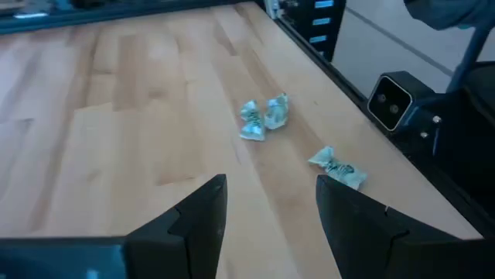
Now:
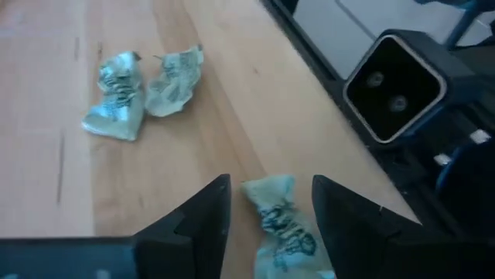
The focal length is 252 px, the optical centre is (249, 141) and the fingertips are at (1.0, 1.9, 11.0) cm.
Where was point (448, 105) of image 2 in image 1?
[419, 106]
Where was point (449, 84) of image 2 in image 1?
[414, 96]
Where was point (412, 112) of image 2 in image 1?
[401, 112]
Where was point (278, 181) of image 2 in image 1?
[325, 150]
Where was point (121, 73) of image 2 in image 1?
[251, 111]
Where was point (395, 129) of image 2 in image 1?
[395, 122]
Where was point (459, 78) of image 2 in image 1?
[420, 93]
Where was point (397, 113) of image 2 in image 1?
[395, 114]
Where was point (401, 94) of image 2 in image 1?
[394, 104]
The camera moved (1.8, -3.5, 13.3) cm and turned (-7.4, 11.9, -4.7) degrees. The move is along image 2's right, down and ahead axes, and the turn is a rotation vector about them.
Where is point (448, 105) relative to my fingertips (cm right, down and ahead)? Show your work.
In image 1: (419, 106)
Lens distortion: small
Corrected for the turn = (419, 106) rotated by (7.4, -11.9, 4.7) degrees = (357, 89)
Parallax in x = 357 - 448 = -91 px
Pixels from centre = 357 - 249 = 108 px
Depth = (focal length · move right - pixels from centre · move ahead) / parallax = (252 · 1.8 - 108 · 13.3) / (-91) = (453.6 - 1436.4) / (-91) = -982.8 / (-91) = 10.8 cm
Right of the camera ≈ 8.7 cm
Down from the camera ≈ -1.6 cm
From the fingertips = (right, down, depth) - fingertips = (8.7, -1.6, 10.8) - (1.0, 1.9, 11.0) = (7.7, -3.5, -0.2) cm
Between the fingers? no
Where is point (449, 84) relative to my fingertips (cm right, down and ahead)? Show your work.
In image 1: (414, 96)
Lens distortion: small
Corrected for the turn = (414, 96) rotated by (7.4, -11.9, 4.7) degrees = (355, 79)
Parallax in x = 355 - 449 = -94 px
Pixels from centre = 355 - 249 = 106 px
Depth = (focal length · move right - pixels from centre · move ahead) / parallax = (252 · 1.8 - 106 · 13.3) / (-94) = (453.6 - 1409.8) / (-94) = -956.2 / (-94) = 10.2 cm
Right of the camera = (x - centre x) · depth / focal length = (449 - 249) · 10.2 / 252 = 8.1 cm
Down from the camera = (y - centre y) · depth / focal length = (84 - 141) · 10.2 / 252 = -2.3 cm
From the fingertips = (right, down, depth) - fingertips = (8.1, -2.3, 10.2) - (1.0, 1.9, 11.0) = (7.1, -4.2, -0.8) cm
Between the fingers? no
